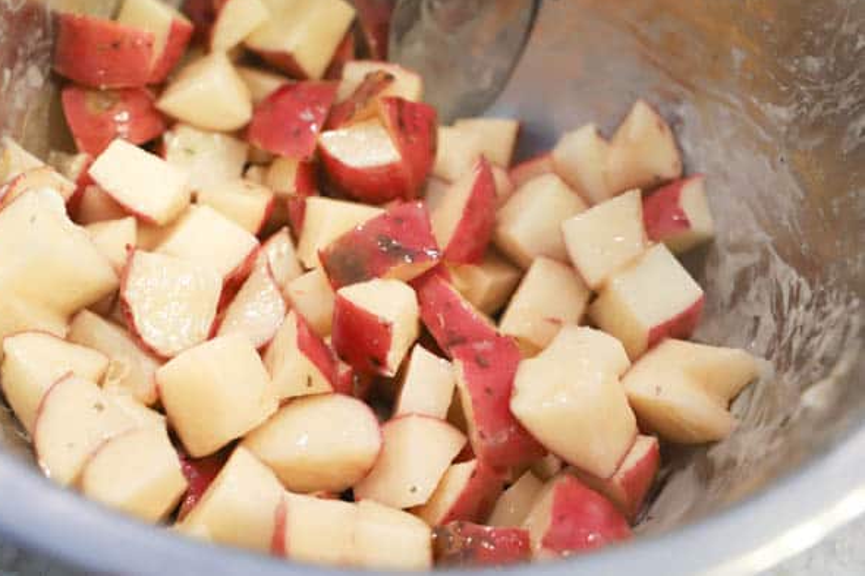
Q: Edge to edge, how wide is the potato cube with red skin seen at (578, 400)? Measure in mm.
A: 21 millimeters
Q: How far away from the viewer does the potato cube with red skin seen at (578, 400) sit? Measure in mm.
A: 299 millimeters
